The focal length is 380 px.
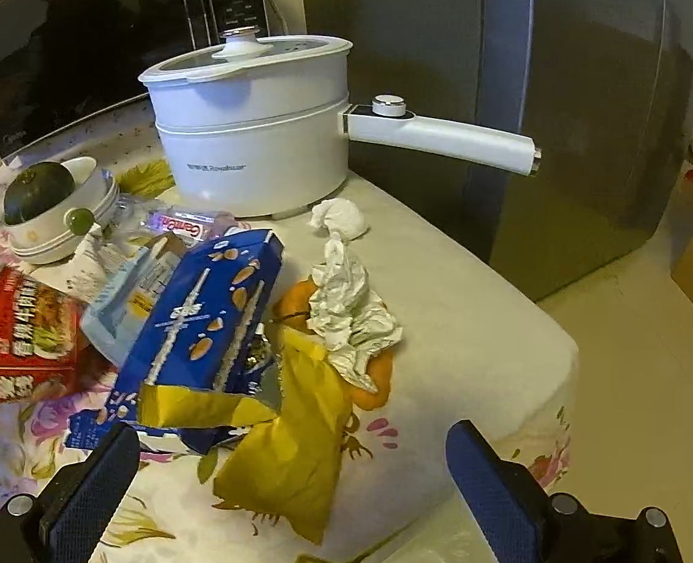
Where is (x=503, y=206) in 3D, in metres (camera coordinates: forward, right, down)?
(0.433, 0.195, -0.095)

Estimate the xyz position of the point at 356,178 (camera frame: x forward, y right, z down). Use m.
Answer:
(0.466, 0.014, -0.130)

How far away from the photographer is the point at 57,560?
0.04m

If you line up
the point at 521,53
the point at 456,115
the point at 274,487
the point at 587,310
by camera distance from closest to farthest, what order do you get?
the point at 274,487
the point at 521,53
the point at 456,115
the point at 587,310

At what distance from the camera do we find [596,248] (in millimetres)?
670

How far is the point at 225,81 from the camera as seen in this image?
11.01 inches

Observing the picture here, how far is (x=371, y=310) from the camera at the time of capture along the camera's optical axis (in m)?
0.24

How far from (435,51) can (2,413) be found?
630 mm

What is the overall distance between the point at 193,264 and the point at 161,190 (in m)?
0.25

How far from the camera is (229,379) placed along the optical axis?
0.20 meters

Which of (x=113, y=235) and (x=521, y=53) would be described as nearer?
(x=521, y=53)

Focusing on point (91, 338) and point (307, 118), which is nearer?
point (91, 338)

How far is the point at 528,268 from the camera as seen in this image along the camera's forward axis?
565mm

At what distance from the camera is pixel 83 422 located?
207 millimetres

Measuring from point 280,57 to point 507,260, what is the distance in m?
0.40

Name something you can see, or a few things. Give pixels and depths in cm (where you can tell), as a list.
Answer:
- pale tiled floor (632, 412)
- tabletop (467, 314): 30.1 cm
- tall steel fridge (571, 75): 33.9 cm
- black microwave (81, 45): 34.0 cm

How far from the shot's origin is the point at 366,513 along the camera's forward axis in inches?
7.42

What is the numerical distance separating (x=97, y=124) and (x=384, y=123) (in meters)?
0.43
